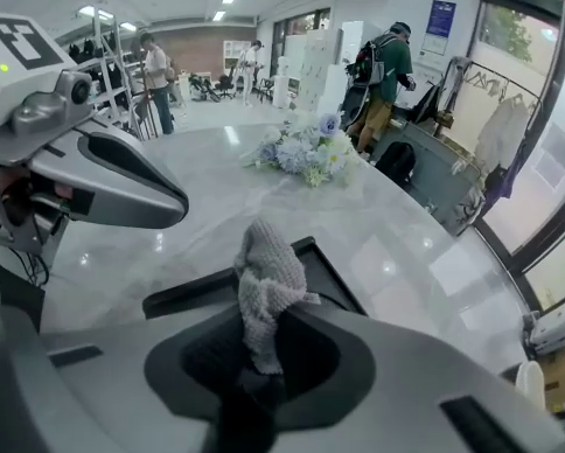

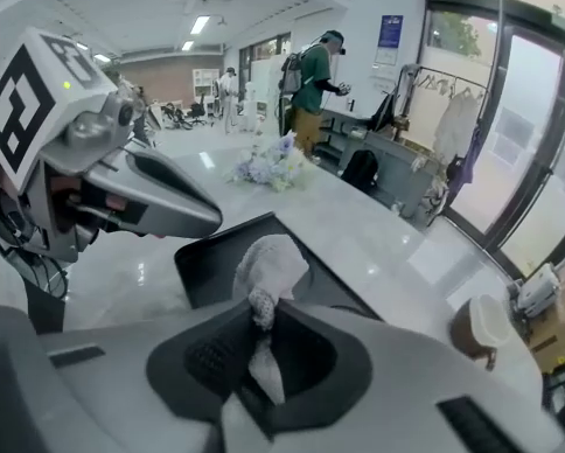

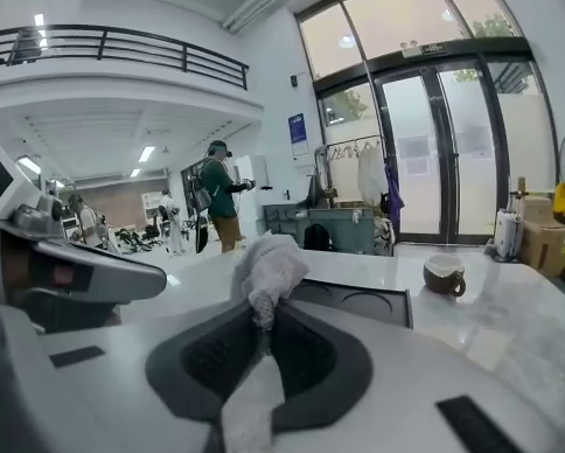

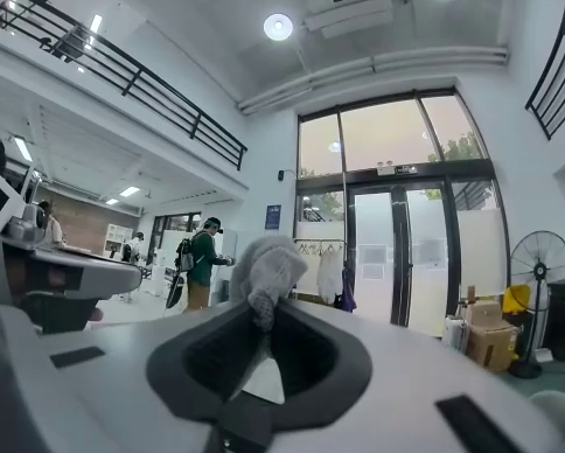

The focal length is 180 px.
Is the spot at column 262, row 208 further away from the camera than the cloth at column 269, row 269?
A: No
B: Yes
B
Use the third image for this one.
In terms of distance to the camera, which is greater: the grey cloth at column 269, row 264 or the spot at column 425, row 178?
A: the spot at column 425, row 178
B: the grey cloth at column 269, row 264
A
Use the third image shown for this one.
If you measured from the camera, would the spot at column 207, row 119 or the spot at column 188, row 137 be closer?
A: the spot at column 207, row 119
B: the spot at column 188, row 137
A
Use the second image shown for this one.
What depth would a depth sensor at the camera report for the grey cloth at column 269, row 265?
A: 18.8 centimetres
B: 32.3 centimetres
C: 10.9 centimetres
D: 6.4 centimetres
C
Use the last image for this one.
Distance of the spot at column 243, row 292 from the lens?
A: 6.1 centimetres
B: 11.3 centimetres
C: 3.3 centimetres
B
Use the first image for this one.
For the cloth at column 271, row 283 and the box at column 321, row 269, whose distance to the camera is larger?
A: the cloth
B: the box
B
